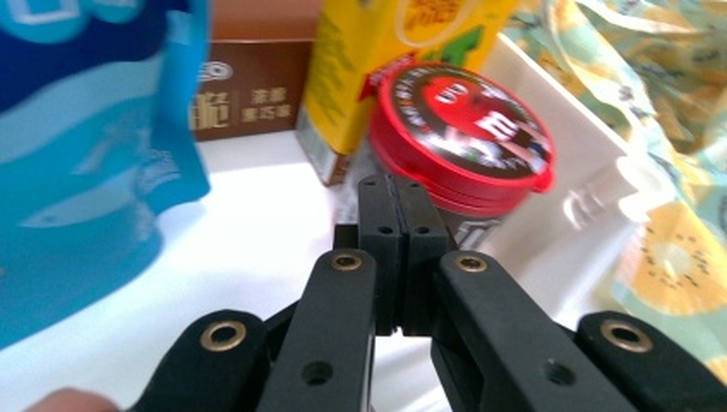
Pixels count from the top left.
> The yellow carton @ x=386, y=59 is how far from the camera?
It's about 13.9 centimetres away.
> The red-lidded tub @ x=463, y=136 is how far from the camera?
It's about 10.7 centimetres away.
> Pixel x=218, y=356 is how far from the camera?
It's about 5.6 centimetres away.
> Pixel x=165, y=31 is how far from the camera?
It's about 9.7 centimetres away.
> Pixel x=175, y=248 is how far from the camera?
It's about 14.8 centimetres away.
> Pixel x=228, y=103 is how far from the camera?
It's about 17.2 centimetres away.
